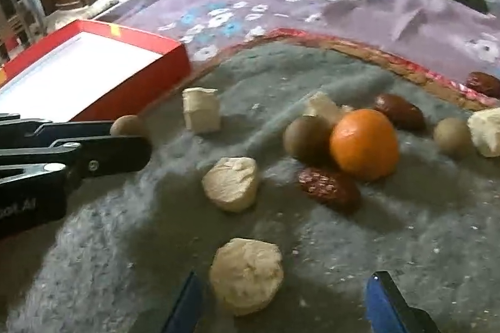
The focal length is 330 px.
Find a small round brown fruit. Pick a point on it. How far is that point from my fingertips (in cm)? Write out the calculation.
Where the fingertips would meet: pixel (281, 286), depth ≈ 12.9 cm
Small round brown fruit: pixel (307, 135), depth ≈ 16.2 cm
Ahead = object depth - fingertip depth = 16.2 - 12.9 = 3.3 cm
Right of the fingertips ≈ 1.3 cm
Down from the fingertips ≈ -6.6 cm
Straight-line distance = √(ahead² + right² + down²) = √(3.3² + 1.3² + (-6.6)²) = 7.5 cm
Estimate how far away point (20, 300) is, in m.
0.139
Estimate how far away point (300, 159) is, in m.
0.169
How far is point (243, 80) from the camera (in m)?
0.226
